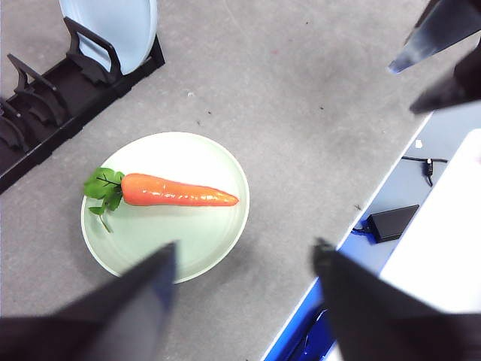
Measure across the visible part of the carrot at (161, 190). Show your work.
Real span ~ 13.1 cm
Edge pixels: (122, 188), (231, 195)
Span in pixels = sqrt((231 - 122)**2 + (195 - 188)**2) = 109 px
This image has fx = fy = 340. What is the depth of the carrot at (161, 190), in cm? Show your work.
Distance = focal length * real span / span in pixels = 340 * 13.1 / 109 = 40.9 cm
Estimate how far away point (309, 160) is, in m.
0.459
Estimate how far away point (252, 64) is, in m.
0.539
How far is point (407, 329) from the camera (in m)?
0.069
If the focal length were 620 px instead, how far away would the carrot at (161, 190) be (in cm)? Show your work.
Distance = focal length * real span / span in pixels = 620 * 13.1 / 109 = 74.5 cm
